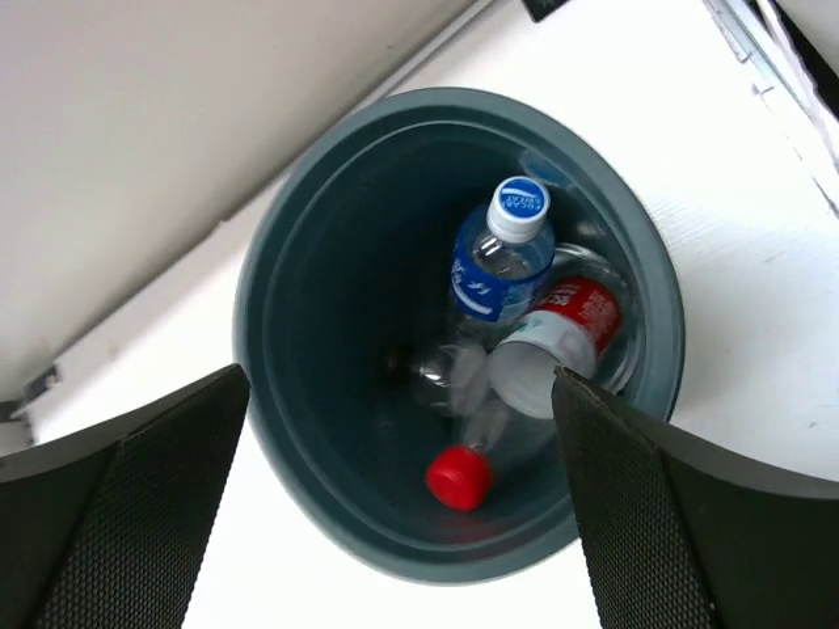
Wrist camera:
[request] how much do we shift the wrist sideways to center the fingers on the red cap
(in centimetres) Just the number. Positive means left.
[reply] -3
[request] Estimate the left/right move needed to align the gripper with the bottle near column 505, row 243. (in centimetres) Just the number. Count left as positive.
[reply] -6
[request] In this picture, the bin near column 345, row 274 is left of the gripper or right?
[reply] left
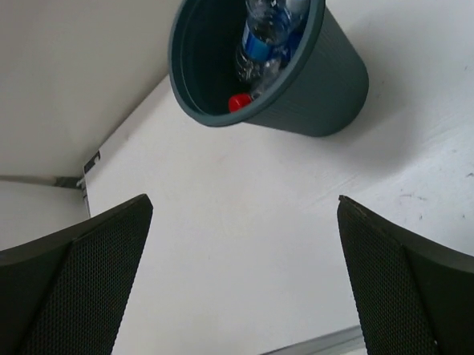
[request] how much do we shift the wrist sideways to center the fingers on the bin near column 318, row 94
(in centimetres) Just the number. Use signs: + is left.
[reply] -8
[request] Estimate the left/right move needed to align the gripper with the bottle near column 268, row 28. (in centimetres) Just the number. Use signs: + is left.
[reply] -2
